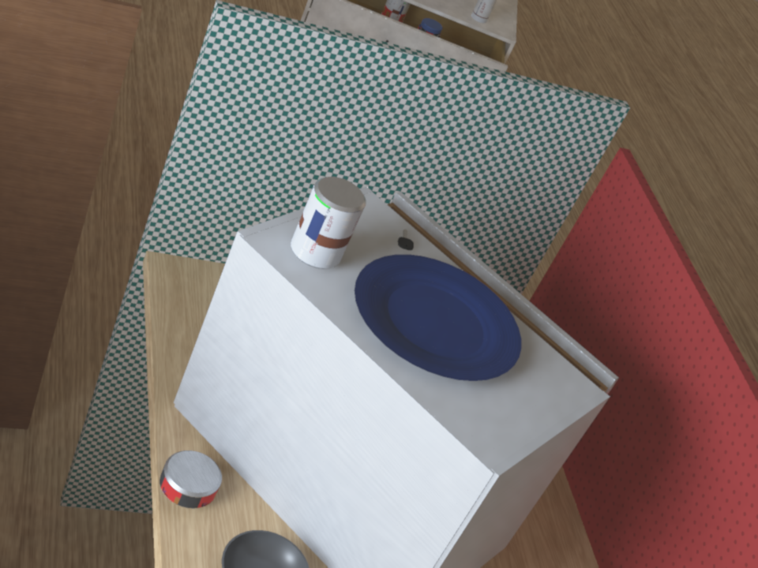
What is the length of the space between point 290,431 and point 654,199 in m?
0.780

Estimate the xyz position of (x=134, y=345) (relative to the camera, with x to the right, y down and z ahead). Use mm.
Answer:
(-459, 116, 2243)

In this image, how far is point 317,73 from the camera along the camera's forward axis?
6.265 ft

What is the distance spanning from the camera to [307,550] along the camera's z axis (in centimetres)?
172.6

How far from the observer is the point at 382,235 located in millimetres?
1759

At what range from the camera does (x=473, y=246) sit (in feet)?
7.281

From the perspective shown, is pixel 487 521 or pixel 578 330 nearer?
pixel 487 521

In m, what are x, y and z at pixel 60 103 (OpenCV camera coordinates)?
(-0.558, -0.316, 2.090)

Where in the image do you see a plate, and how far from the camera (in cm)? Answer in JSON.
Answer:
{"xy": [437, 317], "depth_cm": 165.1}

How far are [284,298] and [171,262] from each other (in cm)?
53.9

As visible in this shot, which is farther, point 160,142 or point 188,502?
point 160,142

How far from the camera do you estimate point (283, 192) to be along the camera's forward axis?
205.8cm

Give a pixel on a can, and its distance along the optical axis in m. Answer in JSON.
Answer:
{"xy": [328, 222], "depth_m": 1.590}

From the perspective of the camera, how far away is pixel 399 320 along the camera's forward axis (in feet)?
5.301

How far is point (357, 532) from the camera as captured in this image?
1.655m

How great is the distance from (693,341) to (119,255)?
1.783 meters

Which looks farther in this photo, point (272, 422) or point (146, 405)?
point (146, 405)

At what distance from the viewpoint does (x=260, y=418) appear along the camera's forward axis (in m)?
1.718

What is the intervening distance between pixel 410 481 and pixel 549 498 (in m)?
0.506
